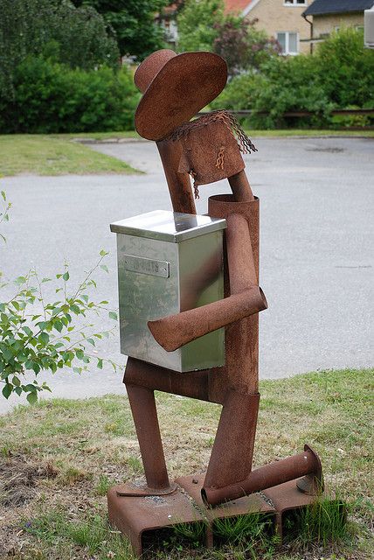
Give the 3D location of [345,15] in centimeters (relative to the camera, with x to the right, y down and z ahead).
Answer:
(732, -1220, 4091)

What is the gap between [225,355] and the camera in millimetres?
2846

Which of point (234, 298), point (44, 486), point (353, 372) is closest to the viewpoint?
point (234, 298)

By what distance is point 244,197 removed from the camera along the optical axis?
112 inches

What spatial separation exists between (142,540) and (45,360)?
798 millimetres

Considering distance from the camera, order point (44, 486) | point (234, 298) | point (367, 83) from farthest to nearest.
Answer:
point (367, 83) > point (44, 486) > point (234, 298)

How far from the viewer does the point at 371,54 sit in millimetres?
22797

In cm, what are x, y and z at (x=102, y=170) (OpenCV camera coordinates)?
(-137, -178, 1439)

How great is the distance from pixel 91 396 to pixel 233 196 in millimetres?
2013

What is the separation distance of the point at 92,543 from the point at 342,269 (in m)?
5.07

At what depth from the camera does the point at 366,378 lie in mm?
4715

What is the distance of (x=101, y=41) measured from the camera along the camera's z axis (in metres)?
25.4

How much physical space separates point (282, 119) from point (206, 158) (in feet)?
69.0

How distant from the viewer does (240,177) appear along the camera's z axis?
9.32 feet

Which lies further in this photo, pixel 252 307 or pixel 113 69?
pixel 113 69

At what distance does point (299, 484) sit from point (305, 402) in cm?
134

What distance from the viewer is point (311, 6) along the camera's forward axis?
43.1 meters

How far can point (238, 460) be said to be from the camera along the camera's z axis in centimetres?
281

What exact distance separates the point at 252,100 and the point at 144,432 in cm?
2187

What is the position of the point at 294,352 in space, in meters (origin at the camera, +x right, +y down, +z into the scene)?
(0.65, 0.44, 5.41)

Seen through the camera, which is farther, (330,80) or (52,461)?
(330,80)

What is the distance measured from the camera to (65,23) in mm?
24516

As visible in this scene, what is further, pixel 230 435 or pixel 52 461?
pixel 52 461
